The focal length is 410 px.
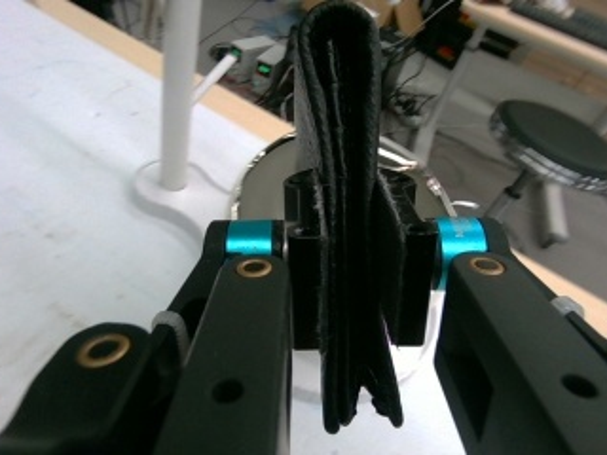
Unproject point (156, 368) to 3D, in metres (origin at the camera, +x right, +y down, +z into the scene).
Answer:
(-0.022, 0.021, 0.061)

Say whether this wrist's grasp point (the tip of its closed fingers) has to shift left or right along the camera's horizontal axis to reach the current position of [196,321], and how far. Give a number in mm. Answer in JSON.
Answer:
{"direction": "left", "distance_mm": 32}

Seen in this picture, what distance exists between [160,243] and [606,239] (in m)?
1.910

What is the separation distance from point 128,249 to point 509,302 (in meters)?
0.271

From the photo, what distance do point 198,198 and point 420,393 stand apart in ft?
0.697

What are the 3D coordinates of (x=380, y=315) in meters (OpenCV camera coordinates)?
(0.018, 0.020, 0.095)

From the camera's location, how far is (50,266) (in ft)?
0.871

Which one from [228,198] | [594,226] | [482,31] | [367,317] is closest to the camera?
[367,317]

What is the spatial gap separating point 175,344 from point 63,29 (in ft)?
1.757

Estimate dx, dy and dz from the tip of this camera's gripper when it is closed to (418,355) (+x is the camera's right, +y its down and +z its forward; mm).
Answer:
(66, 79, 162)

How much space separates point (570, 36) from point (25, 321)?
141.7 centimetres

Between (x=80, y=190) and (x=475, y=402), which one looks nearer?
(x=475, y=402)

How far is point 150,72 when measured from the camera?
0.459 m

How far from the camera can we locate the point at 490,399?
0.068 meters

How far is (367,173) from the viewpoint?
0.287 ft

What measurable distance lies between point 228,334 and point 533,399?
0.135ft

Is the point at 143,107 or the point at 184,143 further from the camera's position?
the point at 143,107

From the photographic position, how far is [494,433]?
63mm

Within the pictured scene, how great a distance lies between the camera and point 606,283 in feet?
4.781

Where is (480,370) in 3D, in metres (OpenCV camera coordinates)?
(0.031, 0.025, 0.071)

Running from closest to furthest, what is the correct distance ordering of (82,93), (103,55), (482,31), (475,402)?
(475,402)
(82,93)
(103,55)
(482,31)

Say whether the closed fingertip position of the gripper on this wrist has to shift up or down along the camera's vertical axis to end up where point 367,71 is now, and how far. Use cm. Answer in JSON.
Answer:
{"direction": "up", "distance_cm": 3.8}

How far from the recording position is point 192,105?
0.280m

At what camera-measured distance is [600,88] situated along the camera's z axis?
4.764ft

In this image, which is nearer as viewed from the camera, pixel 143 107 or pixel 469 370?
pixel 469 370

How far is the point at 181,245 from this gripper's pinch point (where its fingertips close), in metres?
0.216

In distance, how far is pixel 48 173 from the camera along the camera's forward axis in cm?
31.8
